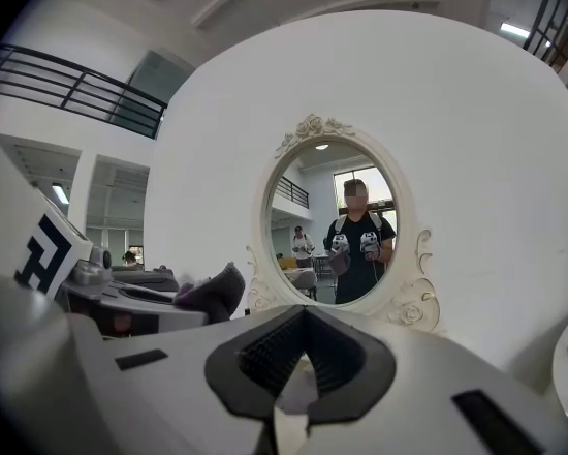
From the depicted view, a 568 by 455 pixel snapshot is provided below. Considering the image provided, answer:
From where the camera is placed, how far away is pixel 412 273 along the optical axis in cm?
31.7

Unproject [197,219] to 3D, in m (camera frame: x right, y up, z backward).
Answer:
(-0.469, 0.043, -0.809)

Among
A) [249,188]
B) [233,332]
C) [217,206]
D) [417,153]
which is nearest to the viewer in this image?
[233,332]

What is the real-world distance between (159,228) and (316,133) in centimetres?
134.8

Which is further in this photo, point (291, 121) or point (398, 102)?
point (291, 121)

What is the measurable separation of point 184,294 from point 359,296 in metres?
0.449

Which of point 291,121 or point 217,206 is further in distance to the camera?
point 217,206

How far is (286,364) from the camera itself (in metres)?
0.080

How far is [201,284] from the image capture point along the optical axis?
13.5 centimetres

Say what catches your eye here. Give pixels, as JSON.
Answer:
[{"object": "mirror", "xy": [332, 225]}]

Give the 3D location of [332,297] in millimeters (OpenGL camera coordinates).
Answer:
(151, -225, -459)

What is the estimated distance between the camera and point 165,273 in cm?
75.3

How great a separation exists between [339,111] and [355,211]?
356 mm

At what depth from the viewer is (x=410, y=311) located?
1.007 feet

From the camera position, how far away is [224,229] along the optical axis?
2.243ft

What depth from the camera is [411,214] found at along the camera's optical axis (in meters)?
0.328

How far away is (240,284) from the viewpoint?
0.483 ft

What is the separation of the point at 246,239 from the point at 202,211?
13.87 inches
